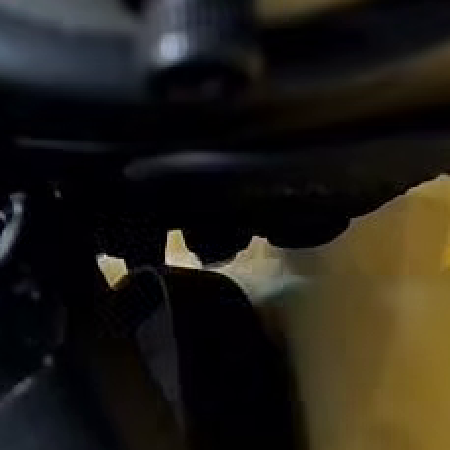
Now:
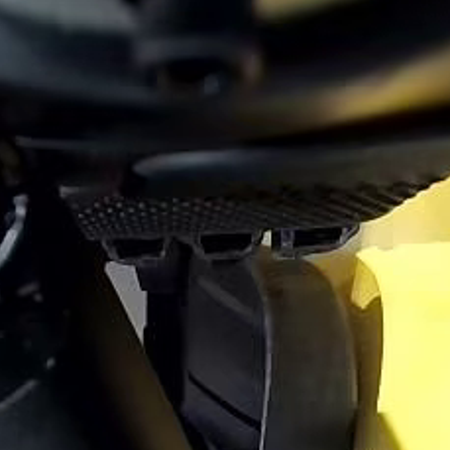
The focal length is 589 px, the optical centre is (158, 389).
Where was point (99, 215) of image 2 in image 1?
on the gripper
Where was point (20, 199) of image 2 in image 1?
on the gripper
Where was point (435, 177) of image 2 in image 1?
on the gripper
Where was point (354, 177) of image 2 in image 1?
on the gripper
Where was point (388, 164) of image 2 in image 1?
on the gripper
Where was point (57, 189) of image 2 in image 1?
on the gripper
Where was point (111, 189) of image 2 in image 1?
on the gripper
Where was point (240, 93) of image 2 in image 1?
on the gripper
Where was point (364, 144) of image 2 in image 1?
on the gripper
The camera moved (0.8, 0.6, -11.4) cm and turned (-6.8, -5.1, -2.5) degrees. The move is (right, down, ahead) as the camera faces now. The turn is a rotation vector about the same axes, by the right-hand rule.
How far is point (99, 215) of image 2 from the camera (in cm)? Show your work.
Same point in image 1: it moves with the camera, so can't triangulate
Depth by eye ≈ 7.3 cm
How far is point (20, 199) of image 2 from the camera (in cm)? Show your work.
Same point in image 1: it moves with the camera, so can't triangulate
Depth by eye ≈ 5.7 cm
